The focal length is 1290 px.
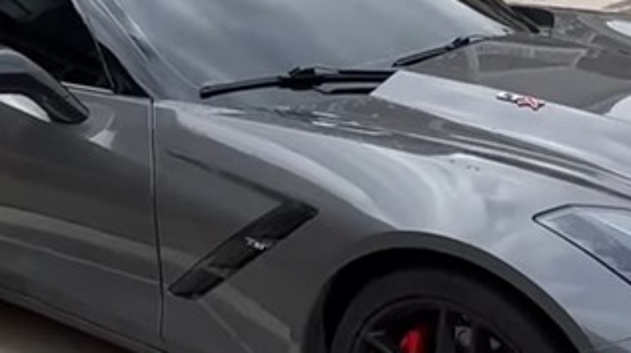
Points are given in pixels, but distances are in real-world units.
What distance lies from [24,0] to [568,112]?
1607 mm

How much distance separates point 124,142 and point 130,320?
479mm

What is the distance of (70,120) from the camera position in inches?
135

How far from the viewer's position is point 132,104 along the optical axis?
3.34 metres

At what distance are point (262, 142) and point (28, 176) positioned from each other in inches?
31.5

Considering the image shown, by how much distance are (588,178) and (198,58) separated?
1.16 m

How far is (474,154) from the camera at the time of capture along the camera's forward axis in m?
2.89

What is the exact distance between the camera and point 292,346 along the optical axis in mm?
3011

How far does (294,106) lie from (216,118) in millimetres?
204

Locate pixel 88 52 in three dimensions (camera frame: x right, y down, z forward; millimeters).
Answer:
(-613, -335, 3515)

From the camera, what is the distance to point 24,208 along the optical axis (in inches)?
141

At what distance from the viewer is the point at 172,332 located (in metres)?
3.31

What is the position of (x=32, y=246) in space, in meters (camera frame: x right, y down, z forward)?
(-0.79, 0.19, 3.62)

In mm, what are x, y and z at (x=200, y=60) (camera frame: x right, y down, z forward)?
(-304, -307, 3441)

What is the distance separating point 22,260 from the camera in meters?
3.67

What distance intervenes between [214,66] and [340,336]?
0.88 metres

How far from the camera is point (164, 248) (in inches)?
127

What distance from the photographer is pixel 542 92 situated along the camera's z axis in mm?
3288
